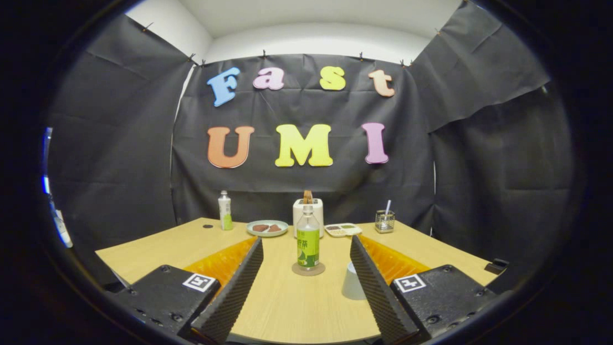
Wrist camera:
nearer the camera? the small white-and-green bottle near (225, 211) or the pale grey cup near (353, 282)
the pale grey cup

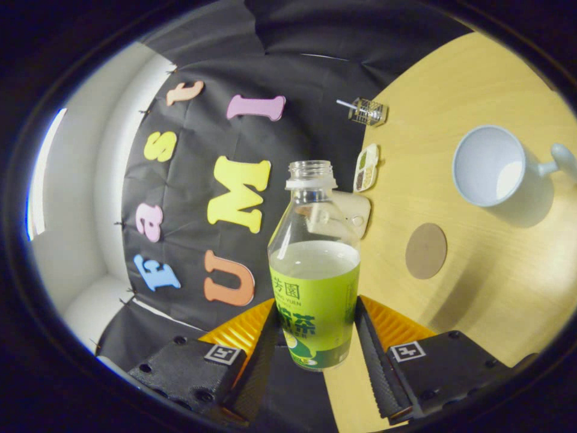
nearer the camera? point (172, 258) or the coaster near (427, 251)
the coaster near (427, 251)

